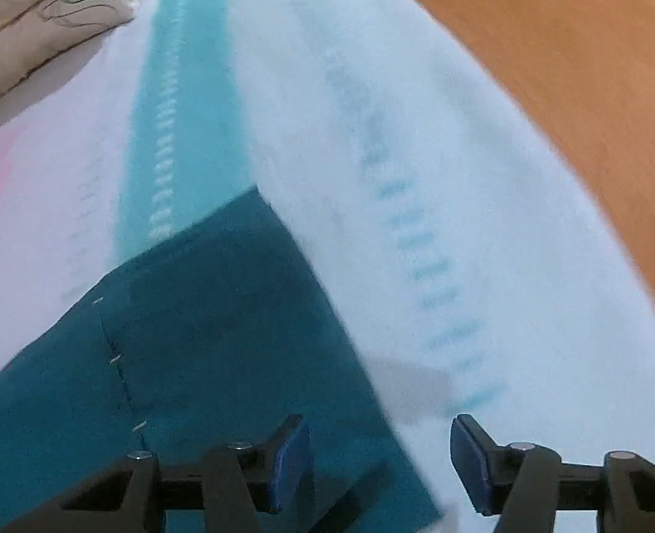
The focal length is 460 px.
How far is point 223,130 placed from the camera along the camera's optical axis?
318 millimetres

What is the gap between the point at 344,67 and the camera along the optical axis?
0.325m

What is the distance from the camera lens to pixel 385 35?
1.108 ft

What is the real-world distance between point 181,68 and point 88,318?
245 mm

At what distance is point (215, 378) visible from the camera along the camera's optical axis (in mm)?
228

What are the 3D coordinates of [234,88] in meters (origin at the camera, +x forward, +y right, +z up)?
(0.343, -0.075, 0.142)

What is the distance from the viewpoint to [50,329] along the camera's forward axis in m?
0.274

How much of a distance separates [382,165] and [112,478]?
0.224 m

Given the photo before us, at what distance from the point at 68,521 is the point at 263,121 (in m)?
0.291

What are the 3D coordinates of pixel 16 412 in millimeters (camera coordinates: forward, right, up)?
(247, -212, -86)

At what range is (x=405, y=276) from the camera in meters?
0.230

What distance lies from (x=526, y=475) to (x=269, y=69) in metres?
0.347

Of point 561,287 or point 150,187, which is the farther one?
point 150,187

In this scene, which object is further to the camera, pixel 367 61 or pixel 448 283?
pixel 367 61

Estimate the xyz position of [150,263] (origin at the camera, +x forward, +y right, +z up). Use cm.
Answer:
(27.3, -11.0, 0.4)

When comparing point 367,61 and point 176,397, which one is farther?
point 367,61

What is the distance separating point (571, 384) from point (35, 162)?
484 millimetres

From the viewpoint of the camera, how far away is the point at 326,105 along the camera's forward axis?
306mm

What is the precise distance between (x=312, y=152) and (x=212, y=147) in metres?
0.076

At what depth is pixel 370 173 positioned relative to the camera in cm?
26.5

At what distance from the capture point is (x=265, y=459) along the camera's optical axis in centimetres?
9.8
